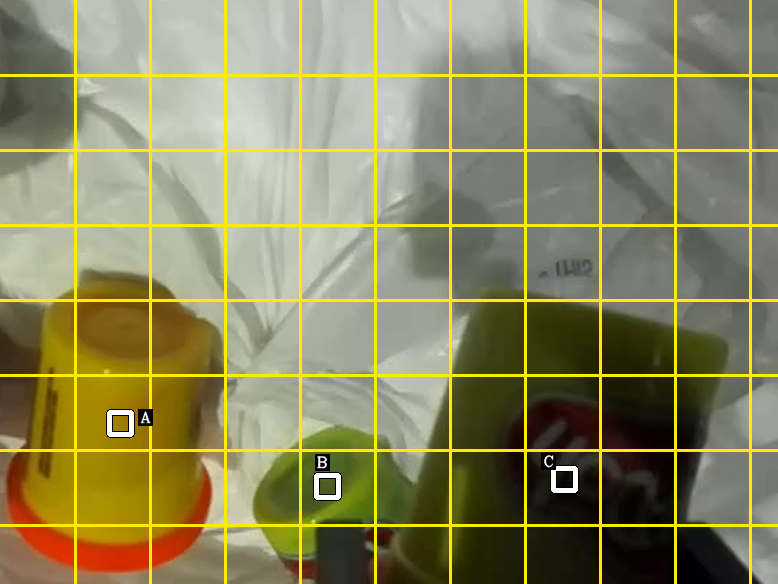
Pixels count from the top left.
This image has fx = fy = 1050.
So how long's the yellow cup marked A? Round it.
Around 7 cm

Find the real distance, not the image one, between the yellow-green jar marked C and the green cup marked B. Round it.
Around 12 cm

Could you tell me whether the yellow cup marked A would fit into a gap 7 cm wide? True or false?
True

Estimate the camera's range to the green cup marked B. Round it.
Around 26 cm

